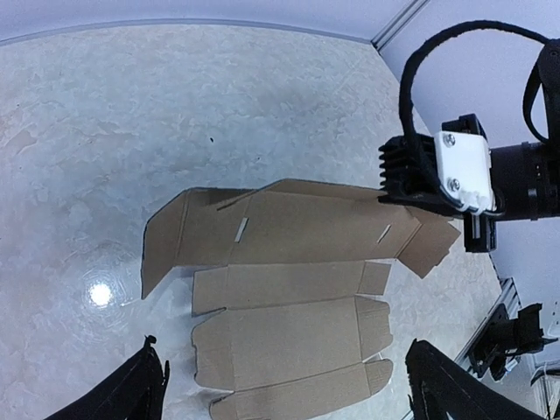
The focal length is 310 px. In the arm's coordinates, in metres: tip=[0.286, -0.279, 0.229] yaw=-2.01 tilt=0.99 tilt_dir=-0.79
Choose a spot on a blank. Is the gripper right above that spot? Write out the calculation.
Blank: at (289, 324)
Spot straight below the gripper: (179, 350)
Error right in the picture ≈ 0.120 m
Error up in the picture ≈ 0.032 m
Picture right, in the arm's axes = (cos(yaw), sin(yaw)) = (cos(-2.01), sin(-2.01)) = (-0.425, -0.905)
Picture up, in the arm's axes = (-sin(yaw), cos(yaw)) = (0.905, -0.425)
Move = error right · picture right + error up · picture up = 0.120 · (-0.425, -0.905) + 0.032 · (0.905, -0.425) = (-0.022, -0.122) m
New position = tip + move = (0.286, -0.279) + (-0.022, -0.122) = (0.264, -0.401) m
Length of the move = √((-0.022)² + (-0.122)²) = 0.124 m
Lined up (within 0.02 m)? 0.124 ≥ 0.02, so no
